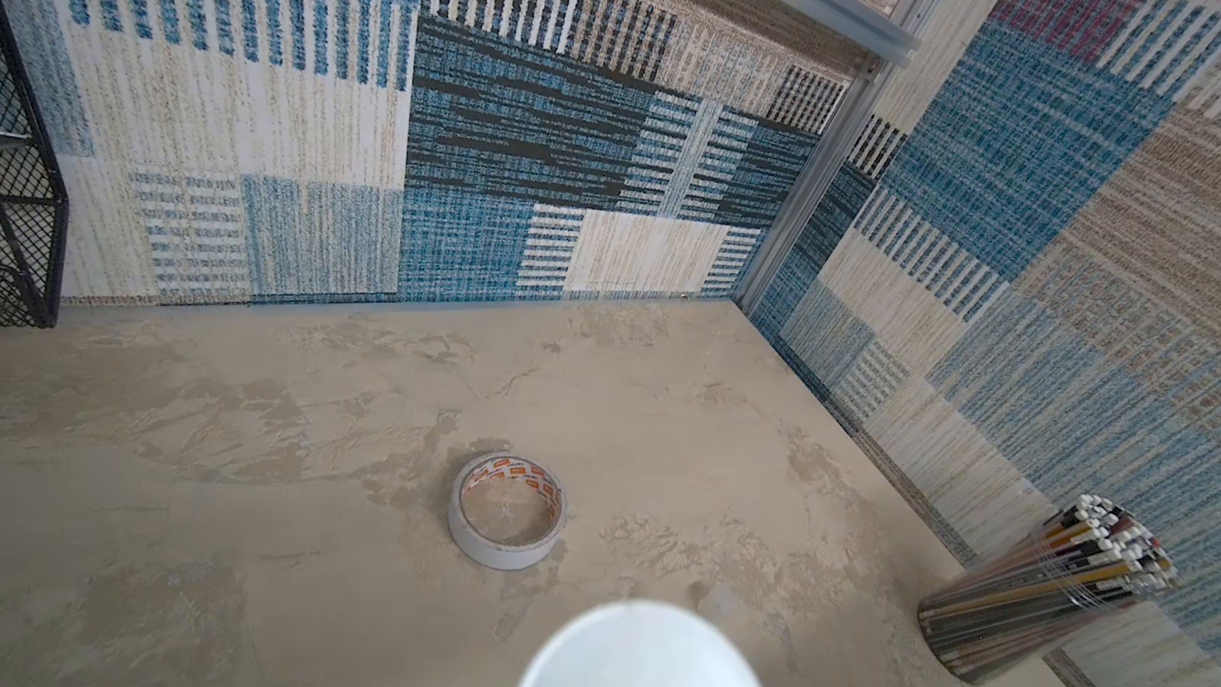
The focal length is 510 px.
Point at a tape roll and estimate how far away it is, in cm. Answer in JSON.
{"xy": [501, 465], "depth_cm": 44.0}
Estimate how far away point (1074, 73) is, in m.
0.532
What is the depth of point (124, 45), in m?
0.346
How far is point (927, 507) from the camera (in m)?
0.696
